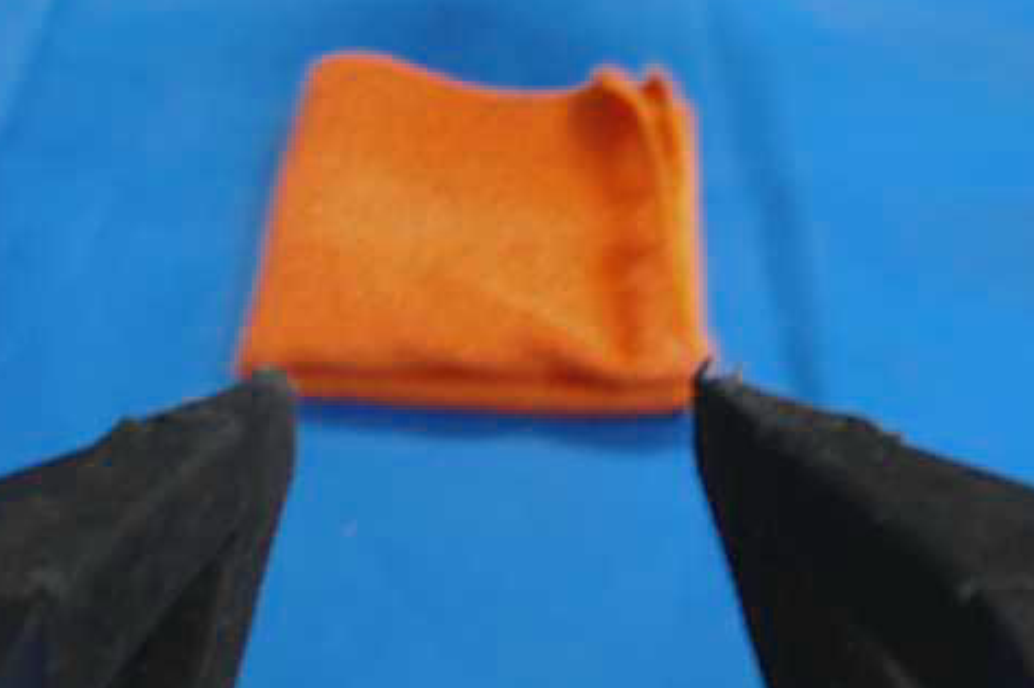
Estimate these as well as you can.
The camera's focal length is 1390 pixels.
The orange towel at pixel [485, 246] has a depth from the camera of 455 mm.
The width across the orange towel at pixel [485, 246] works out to 140 mm.
